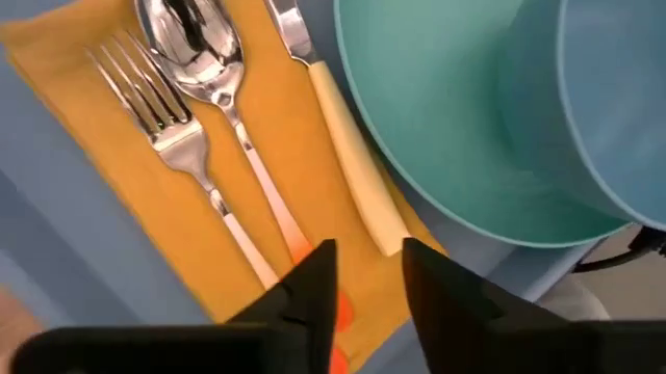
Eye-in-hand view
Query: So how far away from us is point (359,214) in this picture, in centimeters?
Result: It's about 18.9 cm away.
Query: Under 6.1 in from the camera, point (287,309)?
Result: Yes
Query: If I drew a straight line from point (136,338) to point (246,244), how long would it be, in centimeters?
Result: It's about 13.6 cm.
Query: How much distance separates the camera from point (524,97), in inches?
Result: About 6.0 in from the camera.
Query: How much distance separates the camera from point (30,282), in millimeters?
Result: Roughly 139 mm.
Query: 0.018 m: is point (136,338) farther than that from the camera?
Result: Yes
